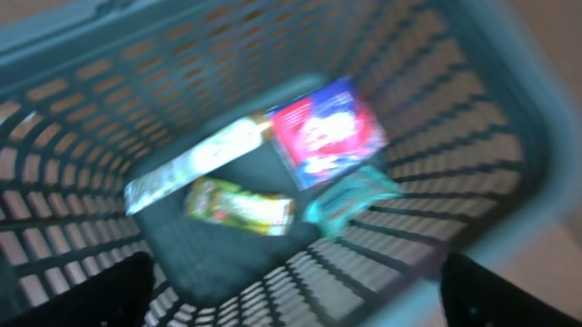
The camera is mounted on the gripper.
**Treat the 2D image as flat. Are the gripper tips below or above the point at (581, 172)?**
The gripper tips appear below the point at (581, 172) in the 2D image.

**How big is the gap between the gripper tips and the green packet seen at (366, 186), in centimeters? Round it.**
The distance separating the green packet seen at (366, 186) from the fingertips is 34 cm.

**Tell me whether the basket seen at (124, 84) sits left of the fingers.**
yes

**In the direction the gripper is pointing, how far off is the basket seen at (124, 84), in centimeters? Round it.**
The along-axis distance from the fingertips to the basket seen at (124, 84) works out to 20 cm.

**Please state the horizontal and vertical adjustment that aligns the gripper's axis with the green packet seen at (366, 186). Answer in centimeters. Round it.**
To center the green packet seen at (366, 186) on the tool axis, the gripper moves 10 cm right and 14 cm down.

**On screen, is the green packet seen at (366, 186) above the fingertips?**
Yes.

